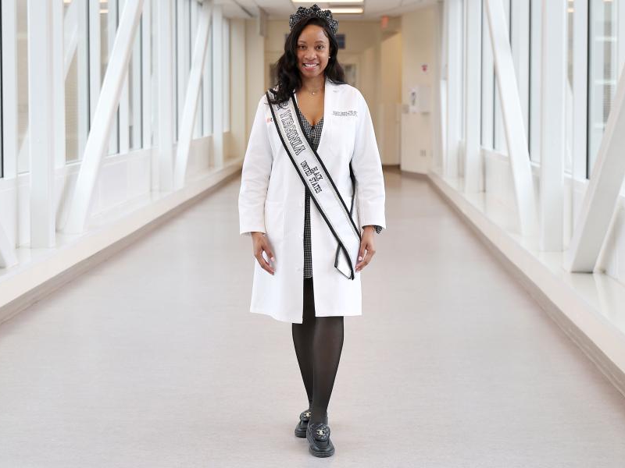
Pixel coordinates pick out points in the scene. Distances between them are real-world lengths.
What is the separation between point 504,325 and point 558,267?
3.17ft

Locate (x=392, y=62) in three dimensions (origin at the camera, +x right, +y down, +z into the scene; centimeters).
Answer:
(200, -428, 2371)

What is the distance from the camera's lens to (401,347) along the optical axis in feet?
17.8

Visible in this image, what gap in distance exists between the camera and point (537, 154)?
1032 cm

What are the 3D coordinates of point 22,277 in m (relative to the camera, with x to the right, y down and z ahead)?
(-1.95, 0.29, 6.39)

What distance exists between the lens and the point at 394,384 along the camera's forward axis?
465 cm

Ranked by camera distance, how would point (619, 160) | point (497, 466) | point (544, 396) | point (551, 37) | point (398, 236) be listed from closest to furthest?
1. point (497, 466)
2. point (544, 396)
3. point (619, 160)
4. point (551, 37)
5. point (398, 236)

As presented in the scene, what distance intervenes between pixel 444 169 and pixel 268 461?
44.5 feet

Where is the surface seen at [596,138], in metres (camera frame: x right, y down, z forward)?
(2.34, -0.79, 7.83)

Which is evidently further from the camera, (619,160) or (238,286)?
(238,286)

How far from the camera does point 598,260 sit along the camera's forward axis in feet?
21.7

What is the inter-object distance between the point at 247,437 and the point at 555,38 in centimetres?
471

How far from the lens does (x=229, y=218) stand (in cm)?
1245

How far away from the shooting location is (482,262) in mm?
8628

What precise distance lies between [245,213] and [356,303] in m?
0.55

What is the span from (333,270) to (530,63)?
8.22 meters

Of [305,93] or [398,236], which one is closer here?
[305,93]

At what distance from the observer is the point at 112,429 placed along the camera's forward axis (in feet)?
13.0

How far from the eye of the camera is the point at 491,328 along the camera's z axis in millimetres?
5918

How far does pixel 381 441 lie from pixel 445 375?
111 centimetres

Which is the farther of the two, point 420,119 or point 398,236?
point 420,119

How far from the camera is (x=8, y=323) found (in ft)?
19.7

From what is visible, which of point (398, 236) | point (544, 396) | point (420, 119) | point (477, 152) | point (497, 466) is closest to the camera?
point (497, 466)
